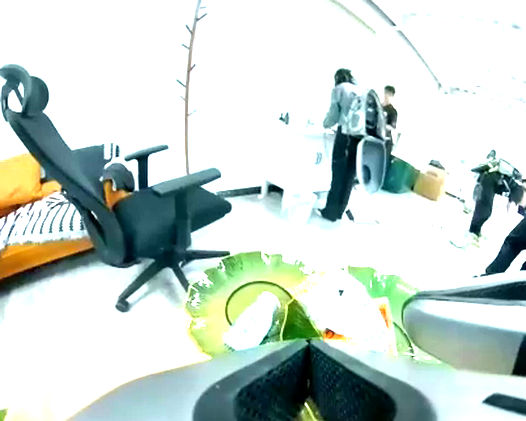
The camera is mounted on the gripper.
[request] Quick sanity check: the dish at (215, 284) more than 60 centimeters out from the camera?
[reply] no
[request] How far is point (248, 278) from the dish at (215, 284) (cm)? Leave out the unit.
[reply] 6
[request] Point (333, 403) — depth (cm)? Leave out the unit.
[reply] 6
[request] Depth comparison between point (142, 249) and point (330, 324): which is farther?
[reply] point (142, 249)
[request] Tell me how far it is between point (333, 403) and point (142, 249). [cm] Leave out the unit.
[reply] 80
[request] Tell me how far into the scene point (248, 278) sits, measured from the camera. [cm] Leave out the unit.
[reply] 32
